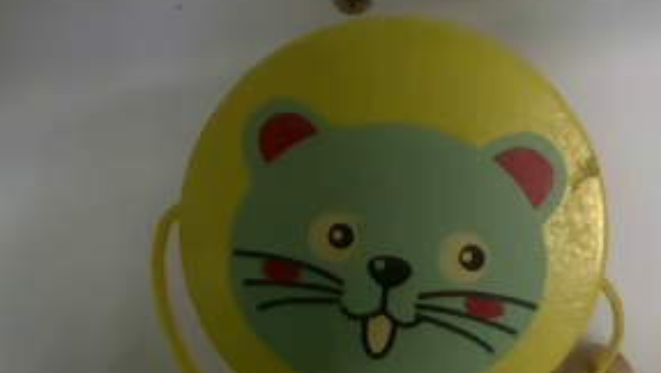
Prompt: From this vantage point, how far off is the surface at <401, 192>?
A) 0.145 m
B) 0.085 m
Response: B

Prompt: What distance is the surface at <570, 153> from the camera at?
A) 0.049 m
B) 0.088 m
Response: B

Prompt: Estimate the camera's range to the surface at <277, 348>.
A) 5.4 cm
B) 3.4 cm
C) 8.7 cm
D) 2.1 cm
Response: C

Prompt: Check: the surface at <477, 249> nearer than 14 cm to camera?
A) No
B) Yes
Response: B

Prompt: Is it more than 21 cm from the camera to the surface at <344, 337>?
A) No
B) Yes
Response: A

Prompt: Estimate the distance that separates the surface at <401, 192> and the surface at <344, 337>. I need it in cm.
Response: 1.8 cm.

